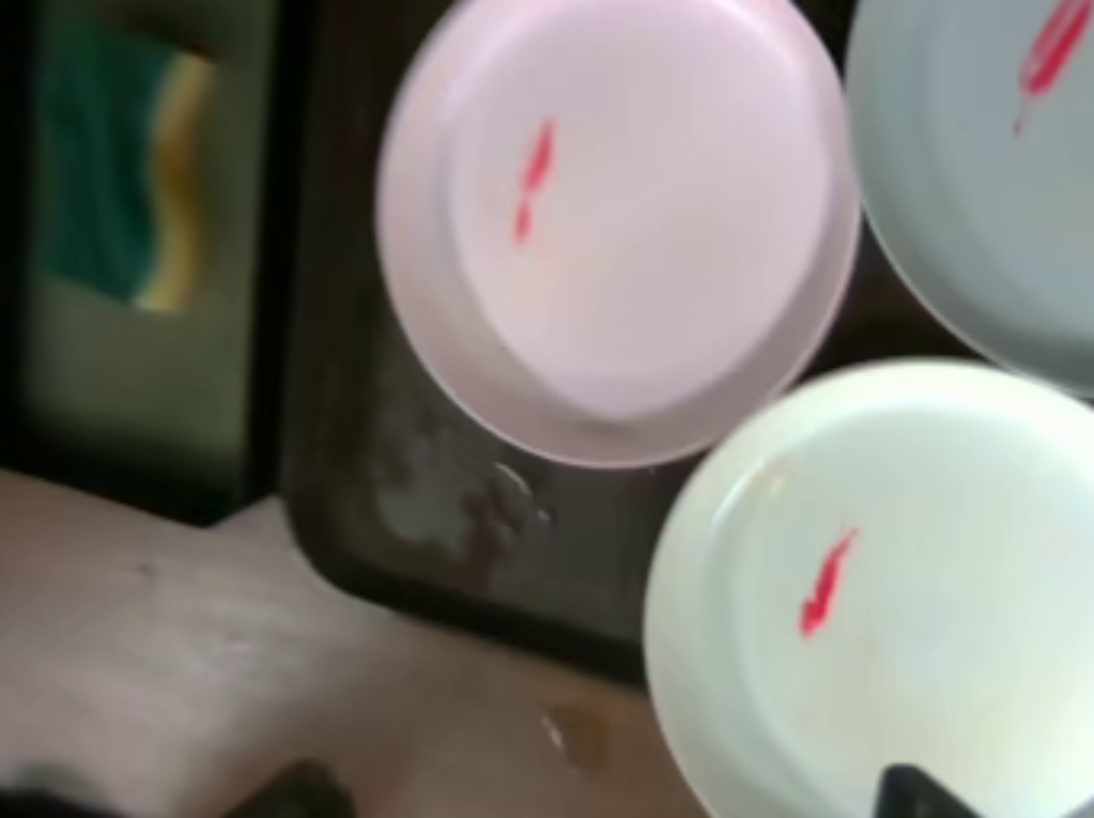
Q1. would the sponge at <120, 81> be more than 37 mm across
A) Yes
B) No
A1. A) Yes

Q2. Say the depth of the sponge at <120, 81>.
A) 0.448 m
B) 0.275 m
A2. A) 0.448 m

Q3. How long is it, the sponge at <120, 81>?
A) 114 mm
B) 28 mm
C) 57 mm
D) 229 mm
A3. A) 114 mm

